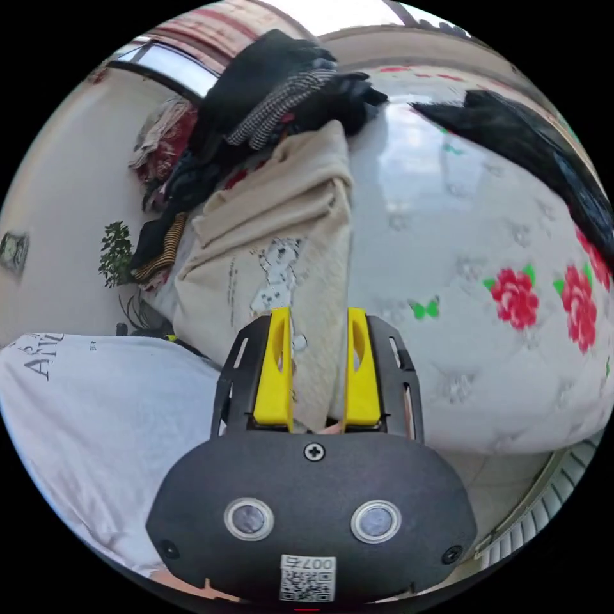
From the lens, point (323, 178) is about 12.8 inches away.
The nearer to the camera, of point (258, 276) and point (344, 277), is point (344, 277).
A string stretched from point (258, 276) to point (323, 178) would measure 10.4 inches.
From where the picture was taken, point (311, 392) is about 11.6 inches away.
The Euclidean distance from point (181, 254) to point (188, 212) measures 17.0 inches.
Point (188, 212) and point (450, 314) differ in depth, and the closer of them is point (450, 314).
